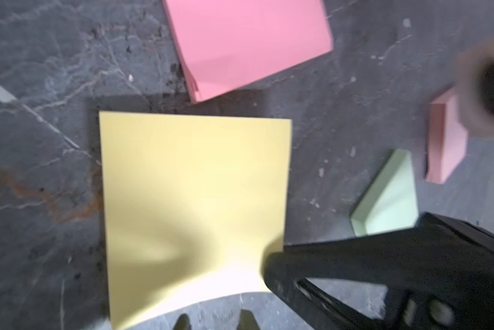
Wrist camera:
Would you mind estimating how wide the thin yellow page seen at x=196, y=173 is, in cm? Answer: Roughly 7.6 cm.
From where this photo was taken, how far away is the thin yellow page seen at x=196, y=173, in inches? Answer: Roughly 3.8 in.
